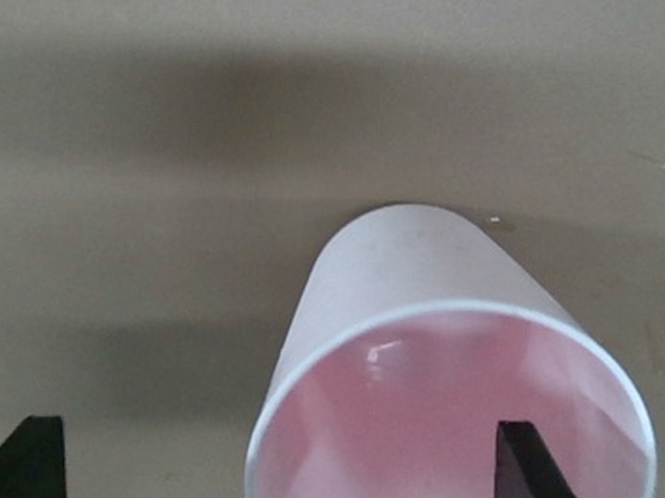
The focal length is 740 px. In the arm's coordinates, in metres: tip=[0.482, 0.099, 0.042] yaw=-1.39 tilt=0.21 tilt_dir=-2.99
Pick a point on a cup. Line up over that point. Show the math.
Cup: pixel (423, 339)
Spot straight below the gripper: (283, 437)
Error right in the image ≈ 0.038 m
Error up in the image ≈ -0.007 m, ignoring height (the point only appears above the landing spot because of the viewpoint)
Image right, in the arm's axes = (cos(yaw), sin(yaw)) = (cos(-1.39), sin(-1.39)) = (0.180, -0.984)
Image up, in the arm's axes = (-sin(yaw), cos(yaw)) = (0.984, 0.180)
Move = error right × image right + error up × image up = 0.038 × (0.180, -0.984) + (-0.007) × (0.984, 0.180) = (0.000, -0.039) m
Target = tip + move = (0.482, 0.099) + (0.000, -0.039) = (0.482, 0.060) m
Length of the move = √(0.000² + (-0.039)²) = 0.039 m
Already lined up (within 0.02 m)? 0.039 ≥ 0.02, so no
